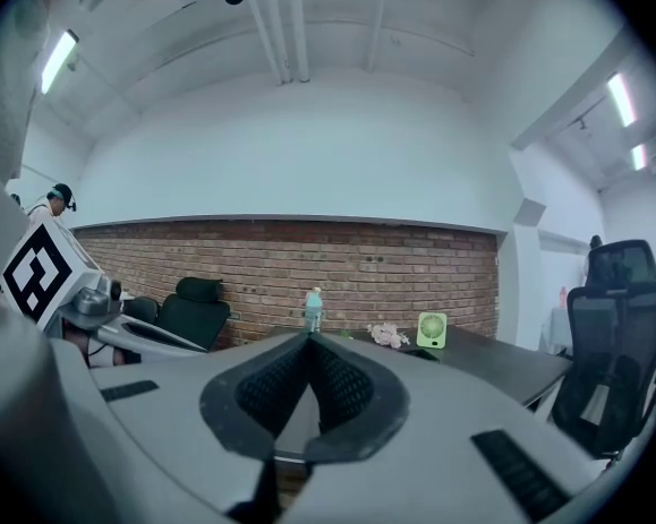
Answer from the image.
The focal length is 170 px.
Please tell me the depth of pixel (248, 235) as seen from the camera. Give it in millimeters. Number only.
1072
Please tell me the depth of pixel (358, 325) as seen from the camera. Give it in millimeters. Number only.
1033
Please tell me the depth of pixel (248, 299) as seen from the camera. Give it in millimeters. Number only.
1033
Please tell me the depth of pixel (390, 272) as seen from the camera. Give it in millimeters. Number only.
1069
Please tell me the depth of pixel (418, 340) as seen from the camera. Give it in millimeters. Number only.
758
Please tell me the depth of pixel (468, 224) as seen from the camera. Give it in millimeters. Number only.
975
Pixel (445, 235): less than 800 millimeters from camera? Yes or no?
No
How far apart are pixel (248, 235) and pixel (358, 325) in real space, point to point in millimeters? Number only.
921
